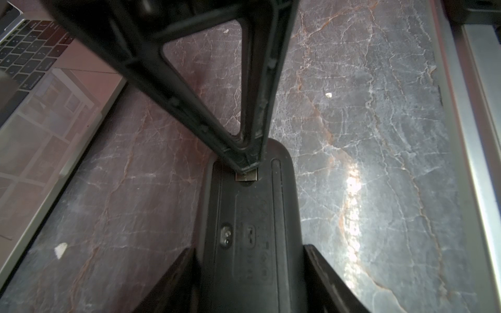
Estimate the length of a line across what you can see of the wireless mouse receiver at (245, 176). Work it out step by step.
Physical size: about 1.2 cm
Endpoints: (235, 178), (257, 174)
Apparent size = sqrt((257 - 235)^2 + (178 - 174)^2) = 22 px
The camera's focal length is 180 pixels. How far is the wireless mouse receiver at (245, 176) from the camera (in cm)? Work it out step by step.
Distance from the camera = focal length * physical size / apparent size = 180 * 1.2 / 22 = 9.8 cm
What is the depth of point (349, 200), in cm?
10.7
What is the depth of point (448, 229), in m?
0.096
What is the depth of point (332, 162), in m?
0.118
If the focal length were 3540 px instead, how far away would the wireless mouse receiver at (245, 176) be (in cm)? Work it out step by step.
Distance from the camera = focal length * physical size / apparent size = 3540 * 1.2 / 22 = 193.1 cm
